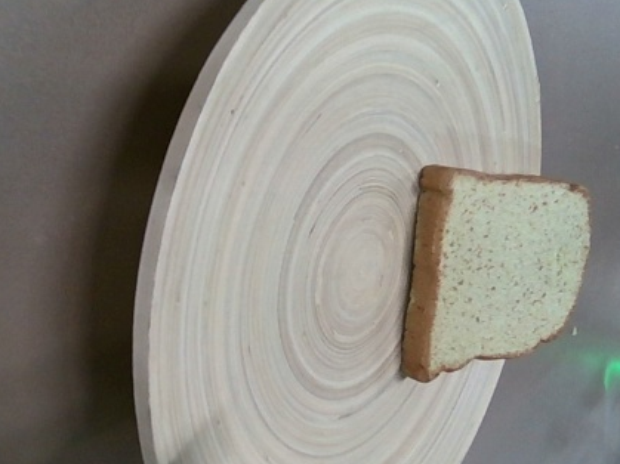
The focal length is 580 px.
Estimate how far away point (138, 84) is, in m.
0.185
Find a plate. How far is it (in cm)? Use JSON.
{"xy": [290, 293], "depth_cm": 24.1}
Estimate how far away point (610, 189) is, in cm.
64.1
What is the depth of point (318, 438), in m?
0.270
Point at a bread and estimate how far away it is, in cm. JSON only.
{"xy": [500, 271], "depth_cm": 32.3}
